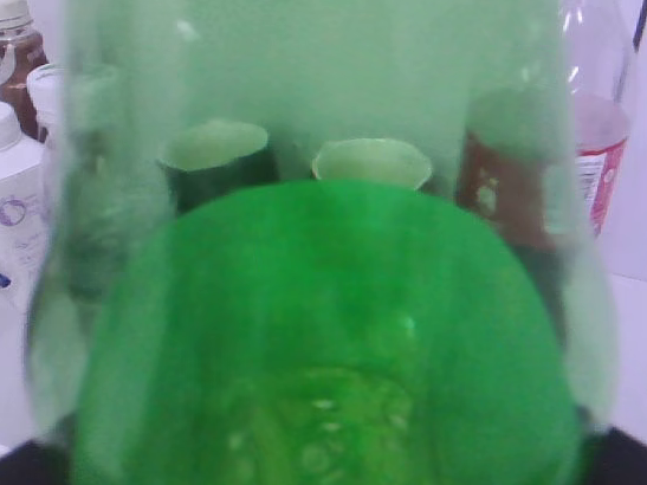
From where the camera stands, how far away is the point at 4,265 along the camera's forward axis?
0.361m

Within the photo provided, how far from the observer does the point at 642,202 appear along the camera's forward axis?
395 millimetres

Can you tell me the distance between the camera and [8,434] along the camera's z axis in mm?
340

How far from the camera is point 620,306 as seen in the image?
0.395m

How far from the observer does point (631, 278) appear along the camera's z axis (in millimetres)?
418

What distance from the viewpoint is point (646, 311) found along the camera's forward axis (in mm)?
390

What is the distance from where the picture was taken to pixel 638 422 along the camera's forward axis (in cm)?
32.6
